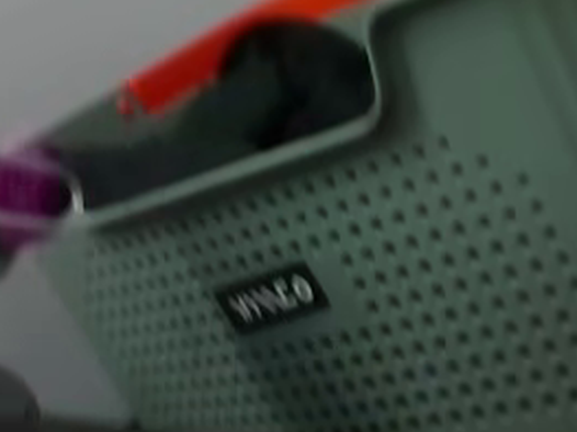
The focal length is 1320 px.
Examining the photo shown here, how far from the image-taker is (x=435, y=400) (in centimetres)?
49.7

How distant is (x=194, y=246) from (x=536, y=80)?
17.1cm

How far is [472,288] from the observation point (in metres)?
0.455

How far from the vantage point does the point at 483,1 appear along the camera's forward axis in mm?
397

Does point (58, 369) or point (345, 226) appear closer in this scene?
point (345, 226)

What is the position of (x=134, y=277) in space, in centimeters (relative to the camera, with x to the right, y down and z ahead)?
(-6.4, 2.6, 55.8)

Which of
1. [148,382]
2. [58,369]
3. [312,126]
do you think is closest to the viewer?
[312,126]

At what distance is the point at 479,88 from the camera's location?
412 millimetres

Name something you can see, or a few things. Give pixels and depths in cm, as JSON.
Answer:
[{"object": "box", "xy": [525, 294], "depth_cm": 45.1}]

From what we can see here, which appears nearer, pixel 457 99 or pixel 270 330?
pixel 457 99

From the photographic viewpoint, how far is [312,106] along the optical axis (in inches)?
19.52

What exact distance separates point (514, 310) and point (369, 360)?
71 mm

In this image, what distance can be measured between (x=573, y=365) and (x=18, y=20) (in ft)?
1.510

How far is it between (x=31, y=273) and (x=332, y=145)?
40.2cm

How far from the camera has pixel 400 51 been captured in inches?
16.31

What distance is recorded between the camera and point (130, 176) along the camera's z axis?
1.787 feet

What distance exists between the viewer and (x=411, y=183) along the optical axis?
0.448 meters

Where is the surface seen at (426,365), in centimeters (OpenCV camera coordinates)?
(5.1, 5.5, 48.7)
